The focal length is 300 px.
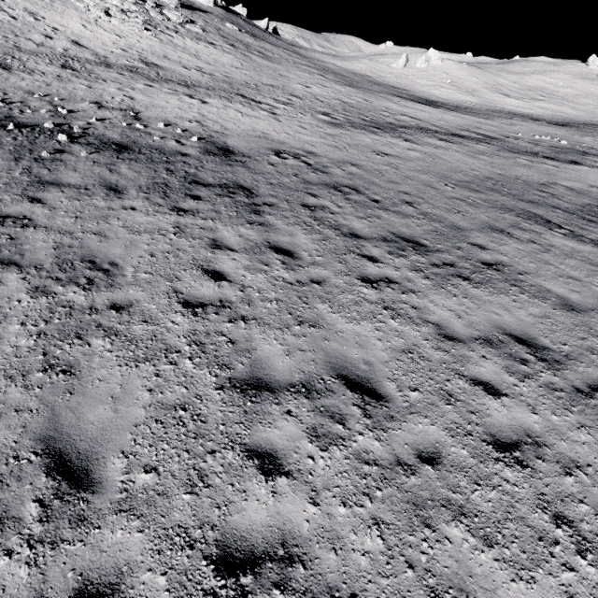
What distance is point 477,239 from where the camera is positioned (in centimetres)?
993

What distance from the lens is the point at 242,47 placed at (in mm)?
39250

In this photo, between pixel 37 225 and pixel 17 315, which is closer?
pixel 17 315

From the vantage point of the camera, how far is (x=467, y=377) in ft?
18.0

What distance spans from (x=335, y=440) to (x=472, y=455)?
2041 mm

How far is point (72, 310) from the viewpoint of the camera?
17.8ft

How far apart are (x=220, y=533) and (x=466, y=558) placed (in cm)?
285

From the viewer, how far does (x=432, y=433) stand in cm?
459

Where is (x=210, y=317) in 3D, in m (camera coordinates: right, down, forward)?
(-1.70, 0.35, 5.77)

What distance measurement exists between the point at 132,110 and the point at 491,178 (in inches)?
750

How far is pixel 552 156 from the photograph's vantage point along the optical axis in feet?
72.4

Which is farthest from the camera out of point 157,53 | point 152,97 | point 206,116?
point 157,53

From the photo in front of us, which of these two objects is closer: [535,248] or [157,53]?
[535,248]

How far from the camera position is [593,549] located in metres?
3.71

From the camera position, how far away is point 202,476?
3744mm

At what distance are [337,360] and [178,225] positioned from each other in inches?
225

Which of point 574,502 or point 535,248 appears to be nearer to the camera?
point 574,502

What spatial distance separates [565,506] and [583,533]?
29 centimetres

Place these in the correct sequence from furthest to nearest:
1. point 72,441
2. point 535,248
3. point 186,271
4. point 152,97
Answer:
point 152,97, point 535,248, point 186,271, point 72,441

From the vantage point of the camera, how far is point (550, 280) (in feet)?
28.0

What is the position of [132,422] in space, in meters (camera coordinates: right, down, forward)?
(-2.29, 1.70, 4.11)

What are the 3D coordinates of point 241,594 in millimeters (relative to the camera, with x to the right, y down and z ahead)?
(-578, 2975, 3008)

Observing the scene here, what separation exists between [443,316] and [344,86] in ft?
123
